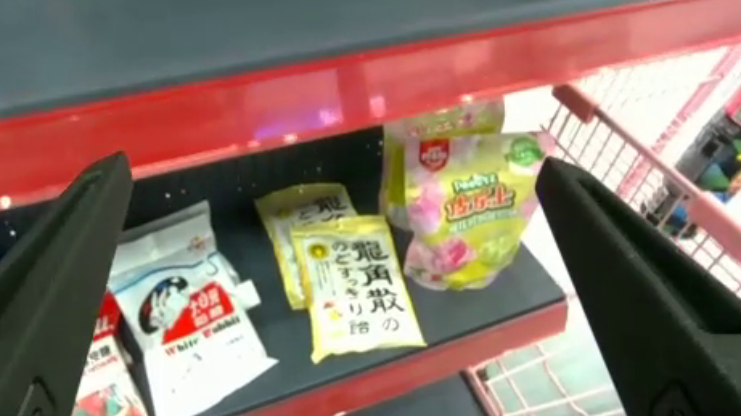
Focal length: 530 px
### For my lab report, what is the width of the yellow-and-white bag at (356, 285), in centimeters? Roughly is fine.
It's about 12 cm across.

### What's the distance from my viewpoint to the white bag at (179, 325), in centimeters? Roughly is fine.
That's 58 cm.

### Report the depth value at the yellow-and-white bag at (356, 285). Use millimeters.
It's 639 mm away.

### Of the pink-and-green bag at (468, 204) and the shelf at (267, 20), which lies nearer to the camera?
Should be the shelf.

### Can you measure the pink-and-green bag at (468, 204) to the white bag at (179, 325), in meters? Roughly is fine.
My estimate is 0.35 m.

